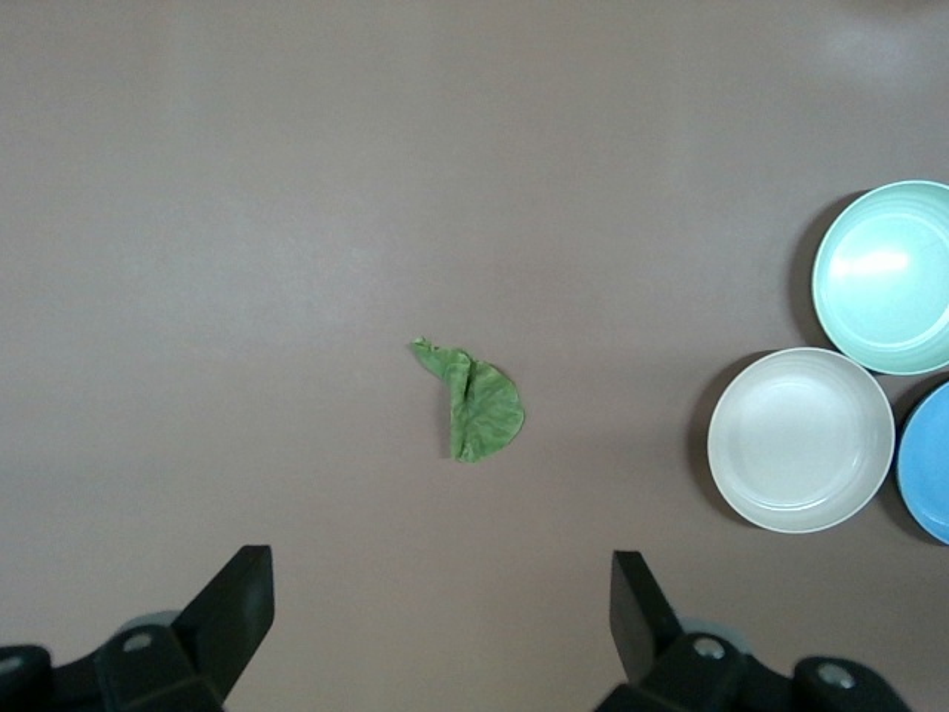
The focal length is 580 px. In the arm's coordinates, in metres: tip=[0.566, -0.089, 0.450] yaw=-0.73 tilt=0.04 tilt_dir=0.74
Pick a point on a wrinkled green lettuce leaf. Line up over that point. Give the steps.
Wrinkled green lettuce leaf: pixel (485, 404)
Spot straight below the gripper: (468, 400)
Offset right in the picture ≈ 0.017 m
Offset up in the picture ≈ -0.005 m
Picture right, in the arm's axes = (cos(yaw), sin(yaw)) = (cos(-0.73), sin(-0.73)) = (0.745, -0.667)
Picture up, in the arm's axes = (-sin(yaw), cos(yaw)) = (0.667, 0.745)
Move = offset right * picture right + offset up * picture up = 0.017 * (0.745, -0.667) + (-0.005) * (0.667, 0.745) = (0.009, -0.015) m
New position = tip + move = (0.566, -0.089) + (0.009, -0.015) = (0.575, -0.104) m
Distance to move = sqrt(0.009^2 + (-0.015)^2) = 0.017 m
Lined up before the move (within 0.02 m)? 0.017 < 0.02, so yes
